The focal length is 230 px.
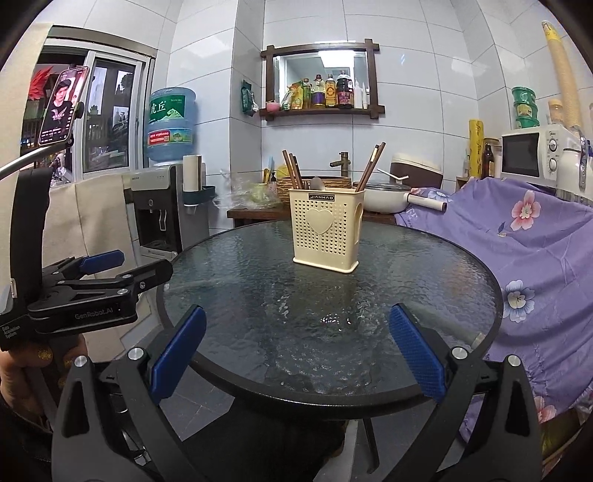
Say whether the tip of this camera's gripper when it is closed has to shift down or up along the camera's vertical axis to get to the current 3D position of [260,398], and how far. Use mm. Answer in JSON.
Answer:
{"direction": "down", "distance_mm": 114}

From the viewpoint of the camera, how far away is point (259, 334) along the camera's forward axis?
27.2 cm

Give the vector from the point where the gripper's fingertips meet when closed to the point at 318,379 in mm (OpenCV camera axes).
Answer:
(22, 108, 72)

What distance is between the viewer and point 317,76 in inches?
43.90

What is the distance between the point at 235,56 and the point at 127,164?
0.838 metres

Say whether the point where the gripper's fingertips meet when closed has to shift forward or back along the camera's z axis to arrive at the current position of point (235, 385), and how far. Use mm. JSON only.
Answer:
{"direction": "forward", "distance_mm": 56}

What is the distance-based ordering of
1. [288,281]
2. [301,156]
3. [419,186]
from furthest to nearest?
[301,156], [419,186], [288,281]

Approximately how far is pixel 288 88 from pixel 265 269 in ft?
4.133

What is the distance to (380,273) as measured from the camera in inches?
16.79

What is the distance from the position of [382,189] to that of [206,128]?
940 mm

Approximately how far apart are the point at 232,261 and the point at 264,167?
1.091 metres

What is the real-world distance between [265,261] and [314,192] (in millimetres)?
188

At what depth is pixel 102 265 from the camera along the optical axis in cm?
17.5

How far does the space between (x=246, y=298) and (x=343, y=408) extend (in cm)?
23.6

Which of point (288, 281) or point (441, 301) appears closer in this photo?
point (441, 301)

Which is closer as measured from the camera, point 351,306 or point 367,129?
point 351,306

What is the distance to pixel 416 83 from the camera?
103.7 cm

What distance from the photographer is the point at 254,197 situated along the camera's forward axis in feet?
3.686

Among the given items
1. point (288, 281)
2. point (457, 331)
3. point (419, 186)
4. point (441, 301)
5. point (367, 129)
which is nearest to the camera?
point (457, 331)

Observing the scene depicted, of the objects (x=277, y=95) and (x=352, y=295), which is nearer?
(x=352, y=295)

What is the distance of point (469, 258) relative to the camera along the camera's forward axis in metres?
0.466

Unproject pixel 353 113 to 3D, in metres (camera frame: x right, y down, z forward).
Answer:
(0.342, -0.750, 1.180)

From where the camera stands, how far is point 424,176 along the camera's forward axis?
3.298 feet

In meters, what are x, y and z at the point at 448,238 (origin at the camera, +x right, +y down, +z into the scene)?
(0.571, -0.003, 0.721)

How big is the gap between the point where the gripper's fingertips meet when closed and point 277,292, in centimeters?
25.3

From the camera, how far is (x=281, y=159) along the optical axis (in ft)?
4.635

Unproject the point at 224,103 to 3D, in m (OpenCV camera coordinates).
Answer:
(-0.374, -0.702, 0.989)
